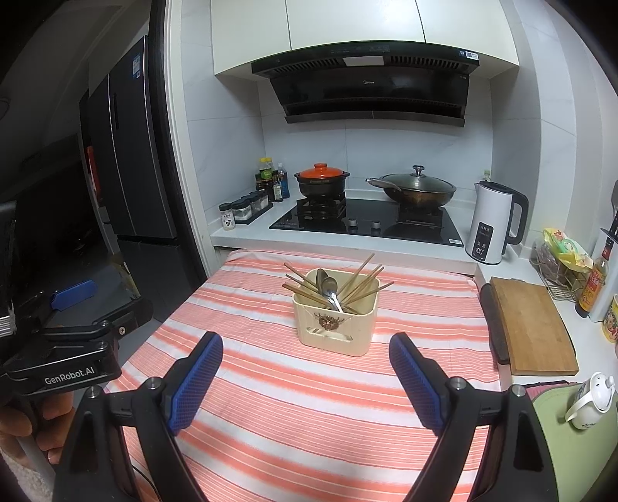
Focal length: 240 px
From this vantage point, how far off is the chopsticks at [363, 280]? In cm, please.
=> 50.7 centimetres
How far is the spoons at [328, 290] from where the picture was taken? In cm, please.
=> 51.3 centimetres
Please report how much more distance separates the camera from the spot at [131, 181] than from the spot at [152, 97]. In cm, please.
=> 32.7 centimetres
